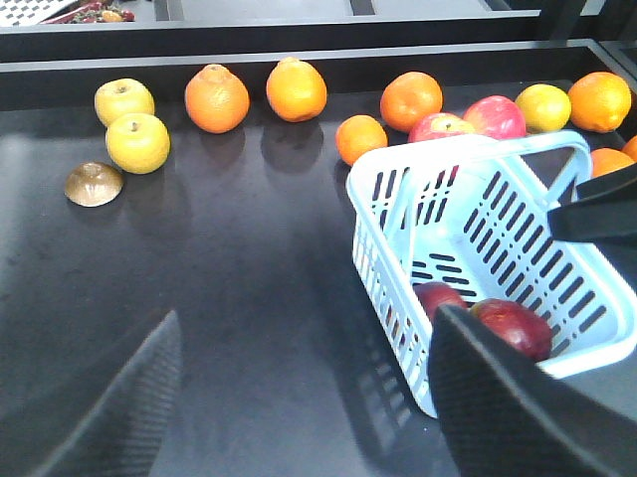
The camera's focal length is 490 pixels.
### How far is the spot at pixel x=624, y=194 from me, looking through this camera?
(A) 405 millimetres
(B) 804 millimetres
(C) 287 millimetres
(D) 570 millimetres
C

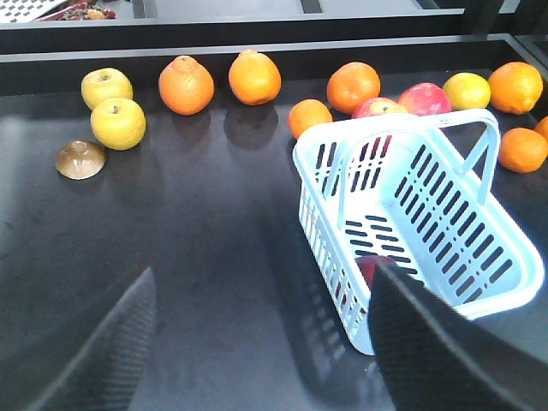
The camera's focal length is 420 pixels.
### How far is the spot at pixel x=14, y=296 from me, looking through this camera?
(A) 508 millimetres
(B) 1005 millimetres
A

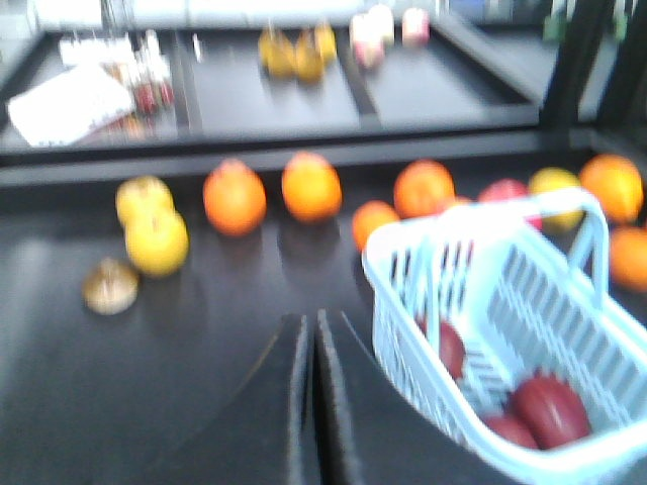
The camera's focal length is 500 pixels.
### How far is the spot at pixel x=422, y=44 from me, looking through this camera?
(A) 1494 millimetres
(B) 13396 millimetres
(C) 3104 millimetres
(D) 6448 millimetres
A

